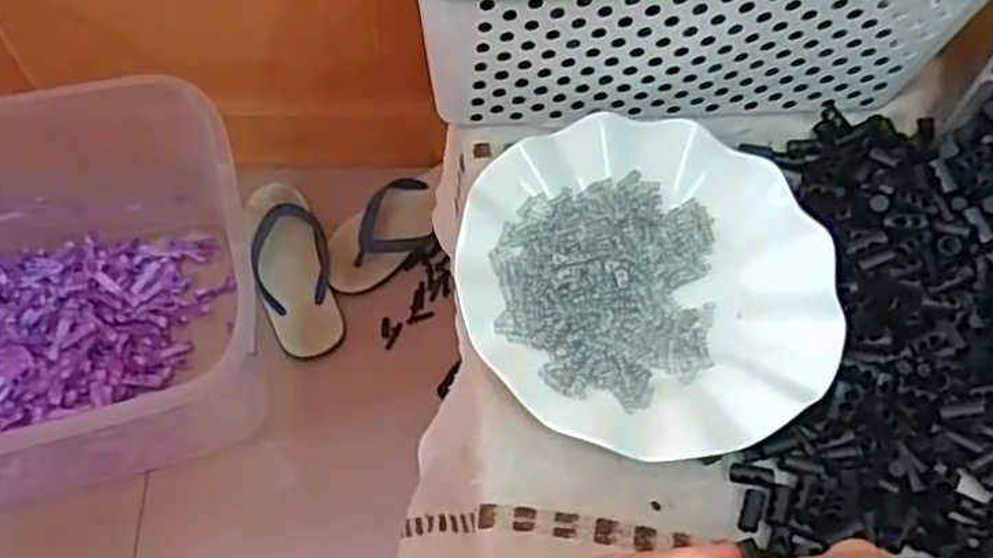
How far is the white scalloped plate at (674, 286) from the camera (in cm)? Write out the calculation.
Edge pixels: (454, 282), (835, 282)
Real size ≈ 19.3 cm
Apparent size = 835 − 454 = 381 px
Focal length ≈ 780 px
Distance from the camera = focal length × real size / apparent size = 780 × 19.3 / 381 = 39.5 cm
